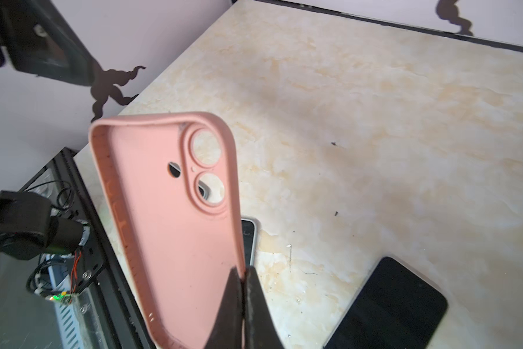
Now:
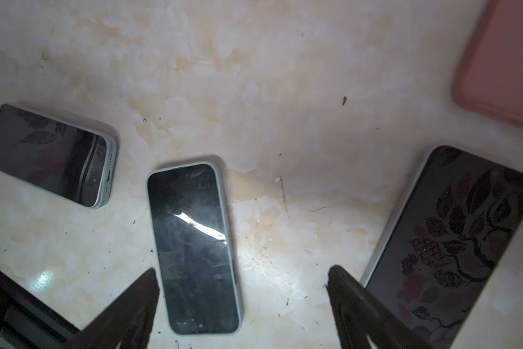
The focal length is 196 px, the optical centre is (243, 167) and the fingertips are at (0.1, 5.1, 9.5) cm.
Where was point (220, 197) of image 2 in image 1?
[253, 244]
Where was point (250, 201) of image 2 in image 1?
[269, 253]
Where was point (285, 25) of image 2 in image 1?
[311, 166]
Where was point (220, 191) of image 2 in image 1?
[254, 240]
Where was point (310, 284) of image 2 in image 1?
[294, 326]
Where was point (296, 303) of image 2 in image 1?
[282, 337]
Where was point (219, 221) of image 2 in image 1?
[248, 259]
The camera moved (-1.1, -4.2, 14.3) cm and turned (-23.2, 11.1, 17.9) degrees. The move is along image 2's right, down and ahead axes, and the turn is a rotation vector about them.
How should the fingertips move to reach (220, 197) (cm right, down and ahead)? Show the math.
Match in image 1: (253, 244)
Lens distortion: small, but non-square pixels can throw off triangulation
Depth ≈ 17.8 cm
Right of the camera ≈ -2.1 cm
Down from the camera ≈ 2.5 cm
From the fingertips = (right, down, depth) - fingertips = (-2.1, 2.5, 17.8) - (0.1, 5.1, 9.5) = (-2.2, -2.6, 8.3) cm
Is that point where the fingertips would close? no
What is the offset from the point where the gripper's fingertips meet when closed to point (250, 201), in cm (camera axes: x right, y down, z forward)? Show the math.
Match in image 1: (269, 253)
Lens distortion: small, but non-square pixels can throw off triangulation
Depth ≈ 18.4 cm
Right of the camera ≈ 0.6 cm
Down from the camera ≈ 2.9 cm
From the fingertips = (right, down, depth) - fingertips = (0.6, 2.9, 18.4) - (0.1, 5.1, 9.5) = (0.5, -2.2, 8.9) cm
Is that point where the fingertips would close? no
